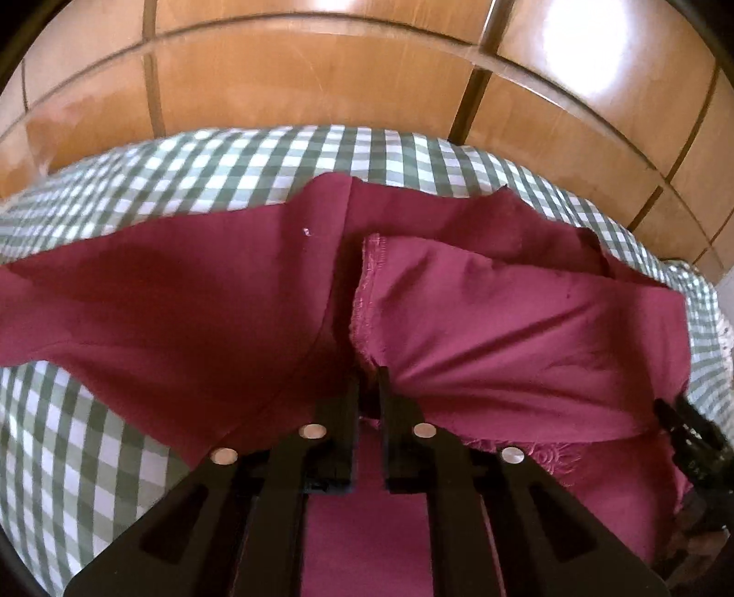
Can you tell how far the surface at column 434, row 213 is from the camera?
0.179m.
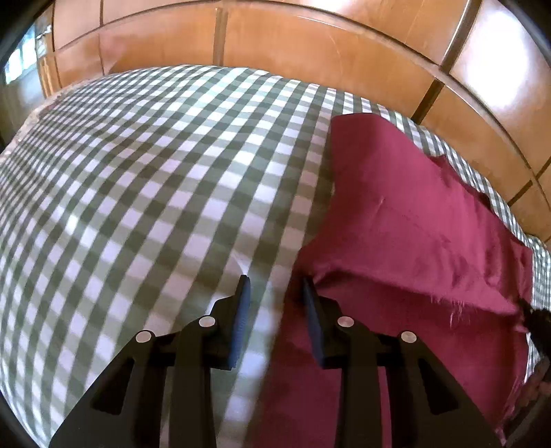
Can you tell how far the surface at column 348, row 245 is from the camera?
0.122m.
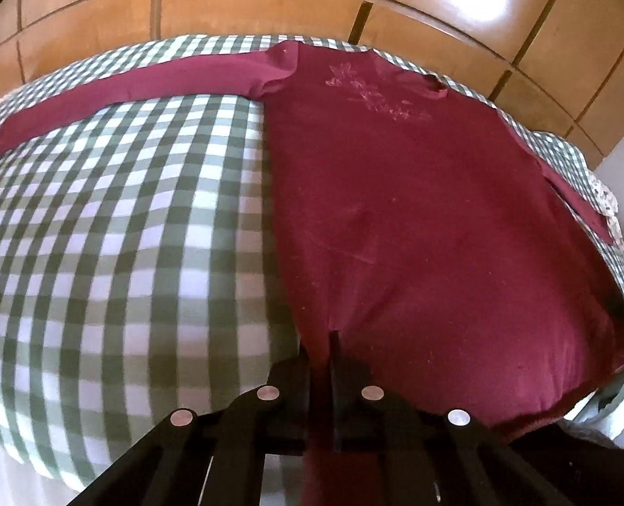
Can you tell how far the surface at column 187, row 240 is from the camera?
0.144m.
